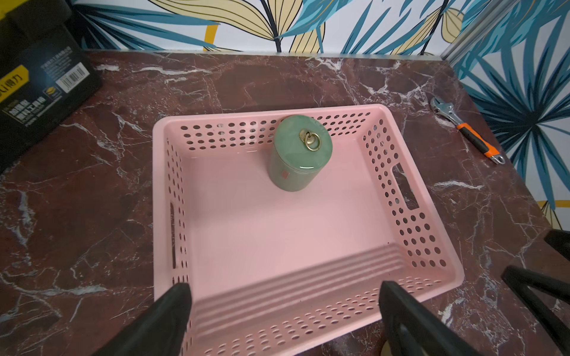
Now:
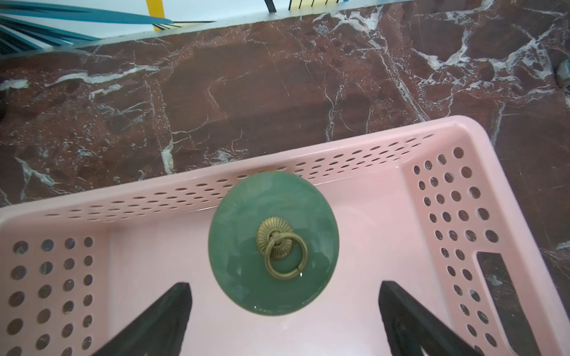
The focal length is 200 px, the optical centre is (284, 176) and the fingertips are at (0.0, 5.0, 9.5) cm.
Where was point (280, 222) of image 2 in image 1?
[309, 130]
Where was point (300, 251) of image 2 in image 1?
[318, 141]
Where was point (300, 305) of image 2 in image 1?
[318, 165]
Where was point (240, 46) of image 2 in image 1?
[263, 67]
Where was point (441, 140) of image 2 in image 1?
[373, 117]
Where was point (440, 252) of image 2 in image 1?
[377, 178]
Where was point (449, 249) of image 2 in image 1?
[381, 173]
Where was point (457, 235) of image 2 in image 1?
[384, 164]
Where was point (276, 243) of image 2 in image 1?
[309, 136]
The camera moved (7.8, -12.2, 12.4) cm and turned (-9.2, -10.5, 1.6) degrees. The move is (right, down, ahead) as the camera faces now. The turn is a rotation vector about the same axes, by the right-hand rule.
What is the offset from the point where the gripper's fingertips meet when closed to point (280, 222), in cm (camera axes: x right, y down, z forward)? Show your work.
Same point in image 1: (309, 130)
Lens distortion: small
With the camera's turn undone = (309, 130) rotated by (9.2, 10.5, -1.6) degrees = (348, 90)
Disparity in y = 90 − 222 = -132 px
Pixels from centre = 90 − 176 = -86 px
Depth = (focal length × move down − pixels from centre × move ahead) / disparity = (200 × (-12.2) − (-86) × 12.4) / (-132) = (-2440 − (-1066.4)) / (-132) = -1373.6 / (-132) = 10.4 cm
Right of the camera ≈ -0.2 cm
Down from the camera ≈ 2.2 cm
Offset = (right, down, depth) − fingertips = (-0.2, 2.2, 10.4) − (0.0, 5.0, 9.5) = (-0.2, -2.8, 0.9) cm
If I closed now, would that point be between the fingertips? no
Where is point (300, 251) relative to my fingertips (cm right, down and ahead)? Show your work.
Same point in image 1: (318, 141)
Lens distortion: small
With the camera's turn undone = (318, 141) rotated by (9.2, 10.5, -1.6) degrees = (358, 102)
Disparity in y = 102 − 251 = -149 px
Pixels from centre = 102 − 176 = -74 px
Depth = (focal length × move down − pixels from centre × move ahead) / disparity = (200 × (-12.2) − (-74) × 12.4) / (-149) = (-2440 − (-917.6)) / (-149) = -1522.4 / (-149) = 10.2 cm
Right of the camera ≈ 0.8 cm
Down from the camera ≈ 3.6 cm
Offset = (right, down, depth) − fingertips = (0.8, 3.6, 10.2) − (0.0, 5.0, 9.5) = (0.8, -1.4, 0.7) cm
If I closed now, would that point be between the fingertips? maybe
